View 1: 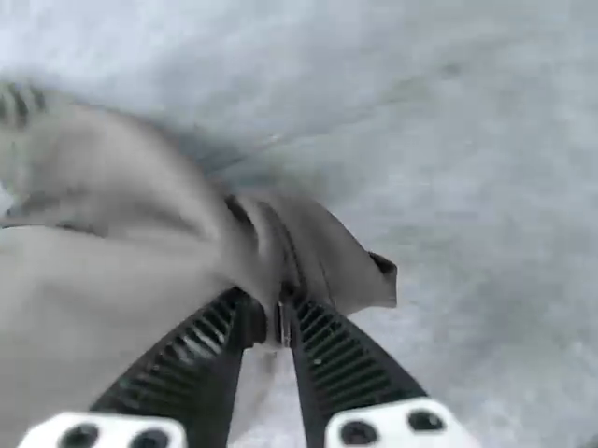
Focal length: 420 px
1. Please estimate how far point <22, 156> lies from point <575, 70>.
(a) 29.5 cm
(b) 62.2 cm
a
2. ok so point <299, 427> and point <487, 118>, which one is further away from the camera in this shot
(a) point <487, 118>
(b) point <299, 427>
b
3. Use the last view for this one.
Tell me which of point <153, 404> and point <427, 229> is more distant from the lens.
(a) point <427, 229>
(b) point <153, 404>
a
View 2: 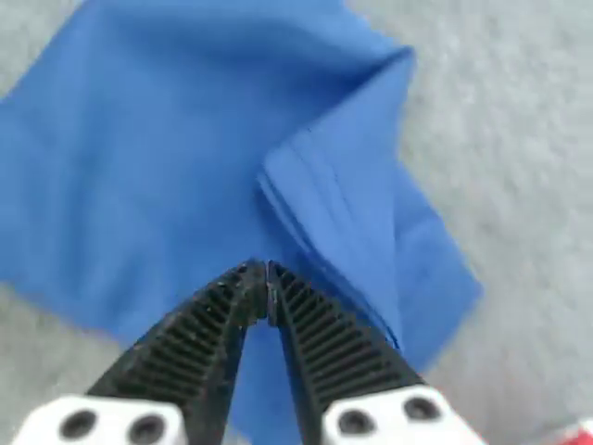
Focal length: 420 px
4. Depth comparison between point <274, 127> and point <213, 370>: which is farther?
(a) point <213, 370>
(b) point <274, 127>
b
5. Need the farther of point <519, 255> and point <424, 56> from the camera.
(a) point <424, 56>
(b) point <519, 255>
b
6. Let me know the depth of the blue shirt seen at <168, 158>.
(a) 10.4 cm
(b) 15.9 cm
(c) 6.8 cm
b
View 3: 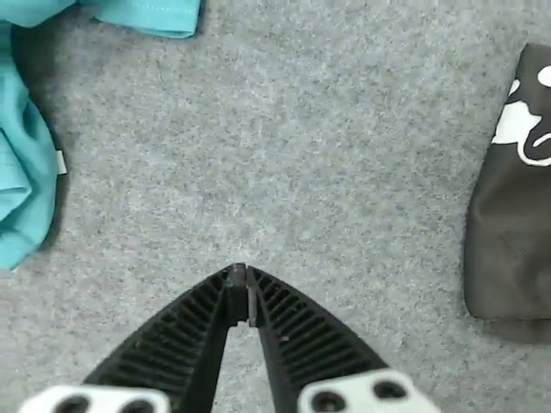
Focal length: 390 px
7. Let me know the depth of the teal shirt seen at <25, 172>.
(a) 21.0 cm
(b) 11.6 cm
a
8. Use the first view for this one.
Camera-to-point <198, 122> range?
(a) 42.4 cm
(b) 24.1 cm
b
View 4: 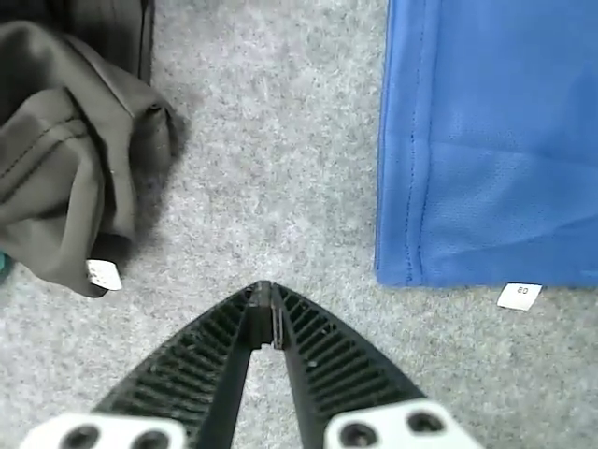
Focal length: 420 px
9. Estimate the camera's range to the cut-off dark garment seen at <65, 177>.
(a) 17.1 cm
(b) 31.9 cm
a
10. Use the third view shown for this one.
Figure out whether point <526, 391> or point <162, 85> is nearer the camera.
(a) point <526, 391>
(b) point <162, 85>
b
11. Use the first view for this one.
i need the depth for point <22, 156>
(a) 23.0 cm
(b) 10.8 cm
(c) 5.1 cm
a
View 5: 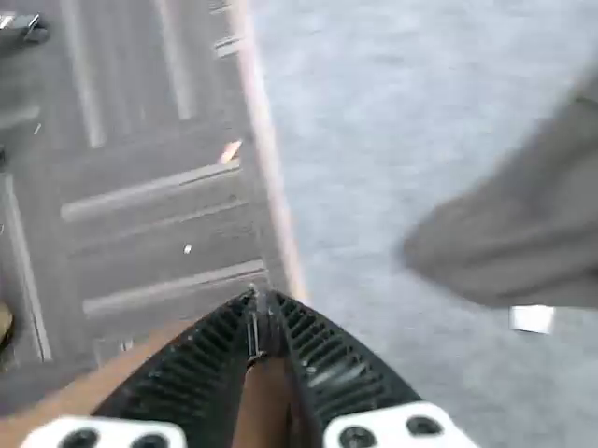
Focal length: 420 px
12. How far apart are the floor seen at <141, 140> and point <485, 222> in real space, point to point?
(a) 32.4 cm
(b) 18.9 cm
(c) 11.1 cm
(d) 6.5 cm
b
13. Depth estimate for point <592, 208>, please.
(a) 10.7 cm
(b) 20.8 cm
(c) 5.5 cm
b
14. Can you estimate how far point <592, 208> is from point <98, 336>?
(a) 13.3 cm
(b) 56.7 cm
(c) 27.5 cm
c
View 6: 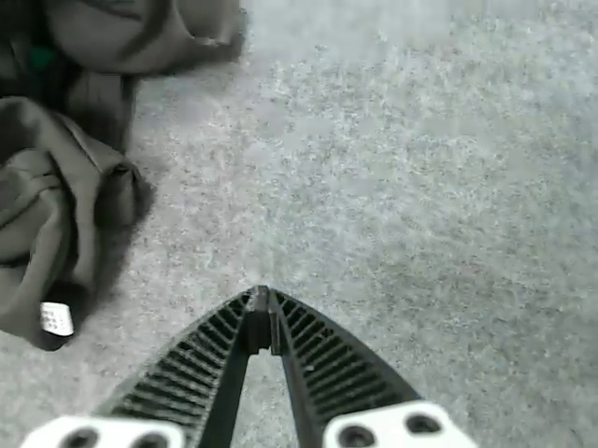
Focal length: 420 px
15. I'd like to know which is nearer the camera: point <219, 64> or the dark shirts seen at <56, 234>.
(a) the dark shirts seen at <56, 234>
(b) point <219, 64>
a
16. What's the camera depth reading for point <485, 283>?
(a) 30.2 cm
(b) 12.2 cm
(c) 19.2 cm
c
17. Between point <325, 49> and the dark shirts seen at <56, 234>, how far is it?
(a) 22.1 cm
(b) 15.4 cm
b
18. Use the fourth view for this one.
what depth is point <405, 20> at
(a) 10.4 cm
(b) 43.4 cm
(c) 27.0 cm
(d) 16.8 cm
d
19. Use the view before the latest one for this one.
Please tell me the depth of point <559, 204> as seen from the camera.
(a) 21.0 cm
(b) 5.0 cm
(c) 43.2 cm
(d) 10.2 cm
a
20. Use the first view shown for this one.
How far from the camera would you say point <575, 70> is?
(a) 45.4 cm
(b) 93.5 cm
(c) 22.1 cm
c
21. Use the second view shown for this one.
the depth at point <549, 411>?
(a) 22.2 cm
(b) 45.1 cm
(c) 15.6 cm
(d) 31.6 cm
a
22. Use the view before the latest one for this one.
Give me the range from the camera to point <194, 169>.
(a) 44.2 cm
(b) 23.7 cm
b
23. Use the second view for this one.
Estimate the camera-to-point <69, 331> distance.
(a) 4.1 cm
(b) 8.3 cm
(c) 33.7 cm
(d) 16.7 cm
d
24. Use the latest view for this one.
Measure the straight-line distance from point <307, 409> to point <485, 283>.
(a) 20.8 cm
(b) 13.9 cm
b
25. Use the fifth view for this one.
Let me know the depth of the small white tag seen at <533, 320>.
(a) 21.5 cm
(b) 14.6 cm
a
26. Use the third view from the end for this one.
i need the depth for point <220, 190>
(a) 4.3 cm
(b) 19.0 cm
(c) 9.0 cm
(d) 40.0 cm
b
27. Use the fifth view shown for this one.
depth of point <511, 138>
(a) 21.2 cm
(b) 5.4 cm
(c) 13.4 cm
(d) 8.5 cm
a
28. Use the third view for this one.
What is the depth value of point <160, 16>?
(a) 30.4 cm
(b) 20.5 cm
b
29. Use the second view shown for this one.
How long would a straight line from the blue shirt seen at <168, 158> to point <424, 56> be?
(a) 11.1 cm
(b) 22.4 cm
a
